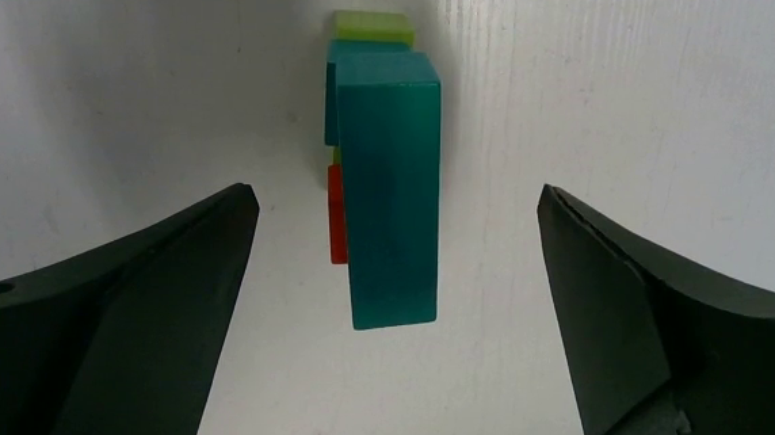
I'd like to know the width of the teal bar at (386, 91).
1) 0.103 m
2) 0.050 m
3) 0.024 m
3)
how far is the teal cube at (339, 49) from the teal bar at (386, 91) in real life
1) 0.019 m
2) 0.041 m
2)
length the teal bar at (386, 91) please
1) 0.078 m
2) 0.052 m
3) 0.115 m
1)
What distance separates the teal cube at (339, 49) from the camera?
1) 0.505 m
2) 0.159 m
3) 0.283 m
2)
